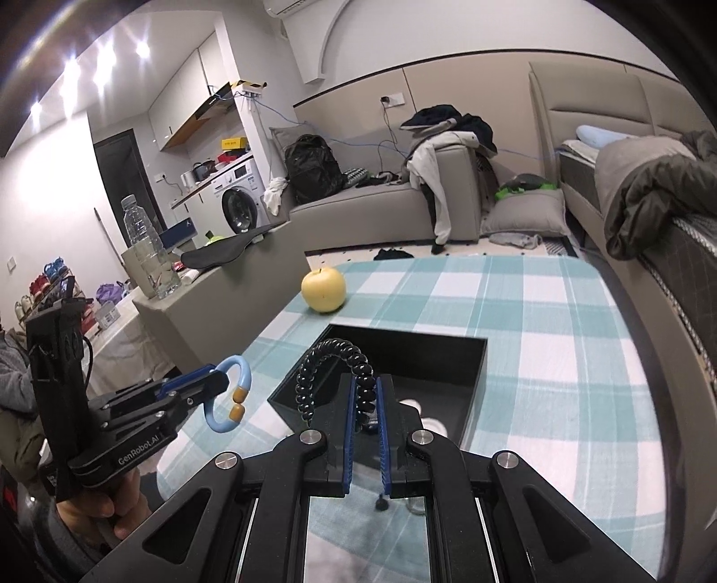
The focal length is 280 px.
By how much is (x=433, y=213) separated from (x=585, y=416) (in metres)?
1.25

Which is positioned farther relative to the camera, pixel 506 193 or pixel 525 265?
pixel 506 193

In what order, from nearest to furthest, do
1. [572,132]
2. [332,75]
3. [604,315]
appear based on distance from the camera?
[604,315], [572,132], [332,75]

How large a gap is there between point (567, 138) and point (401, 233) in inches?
49.36

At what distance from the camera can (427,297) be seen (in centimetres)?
43.6

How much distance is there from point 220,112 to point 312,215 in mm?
1933

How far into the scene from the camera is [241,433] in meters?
0.30

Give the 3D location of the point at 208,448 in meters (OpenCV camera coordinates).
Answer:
(-0.207, 0.179, 0.284)

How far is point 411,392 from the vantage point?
29.1cm

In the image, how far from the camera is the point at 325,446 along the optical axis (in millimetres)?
77

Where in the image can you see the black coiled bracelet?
(334, 359)

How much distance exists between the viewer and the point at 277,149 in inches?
69.61

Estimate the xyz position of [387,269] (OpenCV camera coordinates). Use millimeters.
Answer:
(41, -84, 556)

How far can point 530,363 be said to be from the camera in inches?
10.66

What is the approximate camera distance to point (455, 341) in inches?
9.54

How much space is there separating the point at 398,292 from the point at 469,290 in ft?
0.40

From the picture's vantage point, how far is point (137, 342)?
61.8cm

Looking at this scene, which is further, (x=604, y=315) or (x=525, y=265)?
(x=525, y=265)
